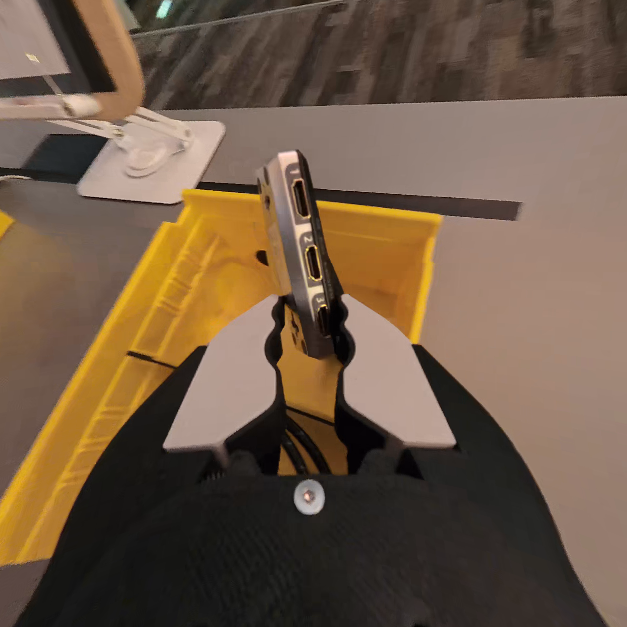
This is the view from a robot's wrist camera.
The spot at pixel column 392, row 178 is further than the spot at pixel column 246, row 413 by how much? Round it. Don't use digits. twenty-five centimetres
Is the HDMI switch at pixel column 298, row 250 nearer to the camera than the spot at pixel column 584, row 417, or the other way round? the HDMI switch at pixel column 298, row 250
I'm checking: the yellow bin at pixel column 420, row 268 further than 10 centimetres from the camera? Yes or no? yes
